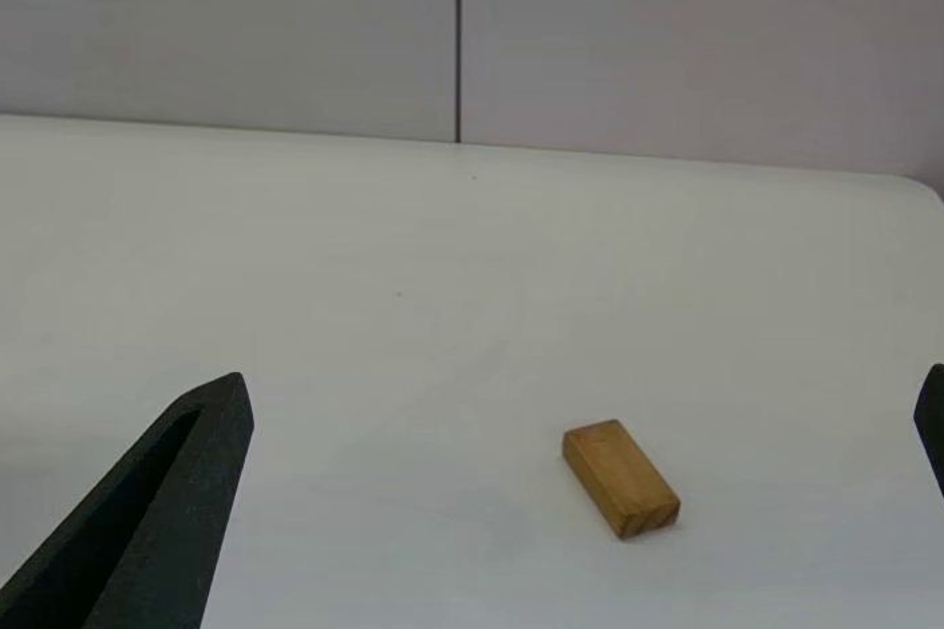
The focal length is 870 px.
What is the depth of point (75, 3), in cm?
58.9
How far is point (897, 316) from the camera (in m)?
0.51
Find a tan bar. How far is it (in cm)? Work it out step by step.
Pixel: (620, 478)
Endpoints: (590, 499), (648, 457)
Size in pixels = √((648 - 590)² + (499 - 457)²) = 72 px
True size ≈ 3.2 cm
Depth = focal length × true size / size in pixels = 870 × 3.2 / 72 = 38.7 cm
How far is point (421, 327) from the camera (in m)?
0.48
